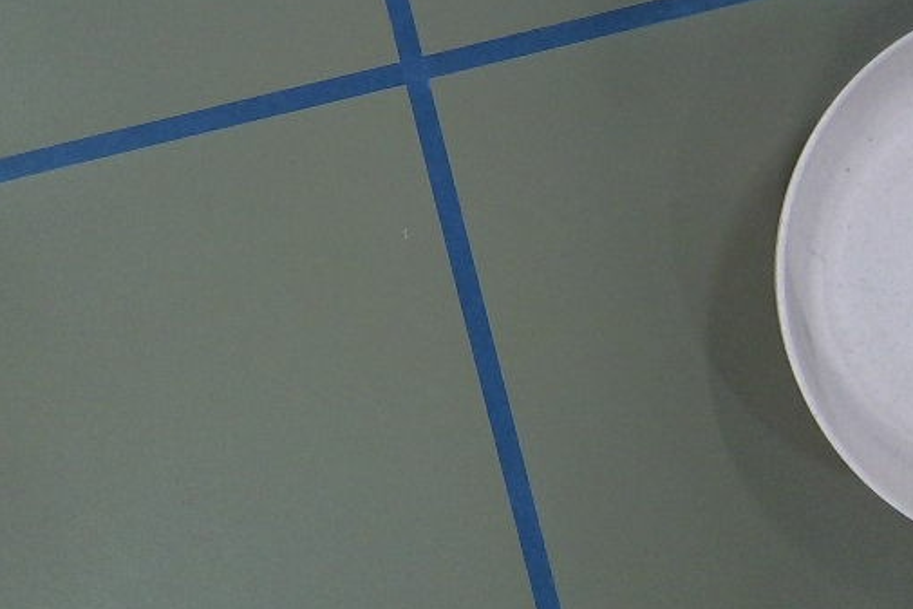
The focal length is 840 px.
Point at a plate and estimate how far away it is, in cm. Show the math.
Position in the image: (894, 221)
Opposite edges: (892, 46), (892, 505)
Span in pixels = 505 - 46 = 459 px
Physical span ≈ 18.8 cm
Depth = focal length * physical span / span in pixels = 840 * 18.8 / 459 = 34.4 cm
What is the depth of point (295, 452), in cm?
36.2
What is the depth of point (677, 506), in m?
0.37
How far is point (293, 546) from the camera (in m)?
0.36
